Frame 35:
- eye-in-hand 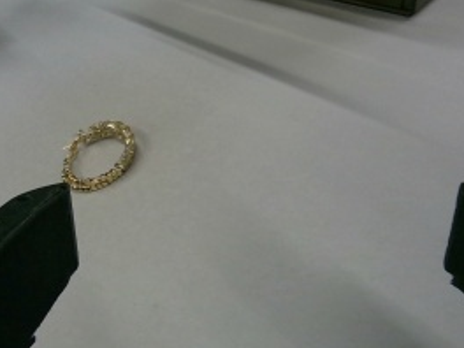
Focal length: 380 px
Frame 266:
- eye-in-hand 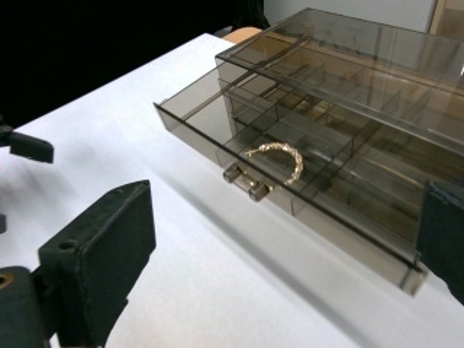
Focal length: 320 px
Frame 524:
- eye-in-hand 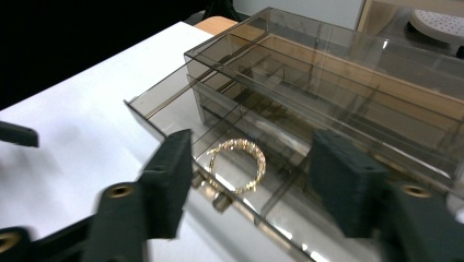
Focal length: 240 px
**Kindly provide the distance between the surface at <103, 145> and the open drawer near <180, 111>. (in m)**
about 0.127 meters

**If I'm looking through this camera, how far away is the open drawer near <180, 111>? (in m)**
about 0.257 meters

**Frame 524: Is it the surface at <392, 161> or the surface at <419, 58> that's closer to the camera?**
the surface at <392, 161>

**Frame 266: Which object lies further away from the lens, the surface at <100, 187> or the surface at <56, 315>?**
the surface at <100, 187>

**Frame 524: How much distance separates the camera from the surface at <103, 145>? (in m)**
about 0.305 meters

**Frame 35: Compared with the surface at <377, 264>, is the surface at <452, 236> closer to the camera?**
yes

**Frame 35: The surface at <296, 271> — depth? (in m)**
about 0.146 meters

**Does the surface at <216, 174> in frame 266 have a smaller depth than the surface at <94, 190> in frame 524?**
no

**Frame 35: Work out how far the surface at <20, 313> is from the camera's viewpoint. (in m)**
about 0.069 meters

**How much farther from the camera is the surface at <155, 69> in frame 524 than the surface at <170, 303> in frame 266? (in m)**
0.163 meters

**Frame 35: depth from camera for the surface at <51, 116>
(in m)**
about 0.253 meters

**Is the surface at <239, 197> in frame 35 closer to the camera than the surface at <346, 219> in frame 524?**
no

